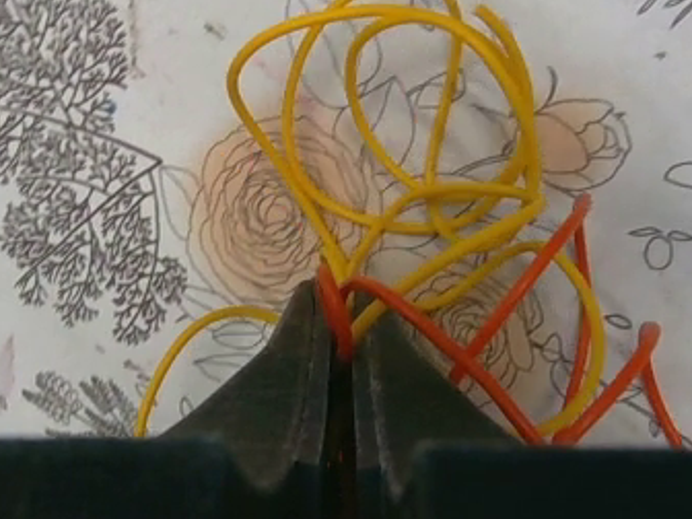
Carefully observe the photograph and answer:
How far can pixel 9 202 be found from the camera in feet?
0.596

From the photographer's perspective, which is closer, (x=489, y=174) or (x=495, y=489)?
(x=495, y=489)

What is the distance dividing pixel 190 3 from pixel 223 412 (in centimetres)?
10.2

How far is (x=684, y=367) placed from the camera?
5.37 inches

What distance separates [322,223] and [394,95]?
0.028 metres

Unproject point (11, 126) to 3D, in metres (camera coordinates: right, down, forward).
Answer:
(-0.075, -0.030, 0.179)

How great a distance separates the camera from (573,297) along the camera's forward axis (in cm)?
14.1

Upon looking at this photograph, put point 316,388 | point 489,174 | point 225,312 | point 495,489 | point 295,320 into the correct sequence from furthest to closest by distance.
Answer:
point 225,312 > point 489,174 > point 295,320 > point 316,388 > point 495,489

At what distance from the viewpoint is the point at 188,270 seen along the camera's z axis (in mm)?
168

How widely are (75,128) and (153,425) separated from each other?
66mm

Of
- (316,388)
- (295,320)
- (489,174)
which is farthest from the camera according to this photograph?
(489,174)

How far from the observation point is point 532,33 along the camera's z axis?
0.453 ft

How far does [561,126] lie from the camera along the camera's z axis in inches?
5.45

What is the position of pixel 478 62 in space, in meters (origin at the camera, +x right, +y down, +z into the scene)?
(0.024, -0.035, 0.142)

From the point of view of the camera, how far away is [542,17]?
0.450 feet

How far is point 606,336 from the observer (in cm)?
14.0

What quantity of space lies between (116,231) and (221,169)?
2.9 centimetres

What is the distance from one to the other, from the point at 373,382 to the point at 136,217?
0.297 feet

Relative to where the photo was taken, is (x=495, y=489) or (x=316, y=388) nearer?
(x=495, y=489)

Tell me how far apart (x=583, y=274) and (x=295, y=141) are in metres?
0.059

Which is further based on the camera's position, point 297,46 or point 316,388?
point 297,46

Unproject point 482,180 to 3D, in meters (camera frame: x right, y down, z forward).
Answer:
(0.025, -0.014, 0.144)

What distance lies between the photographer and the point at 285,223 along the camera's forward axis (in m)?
0.159
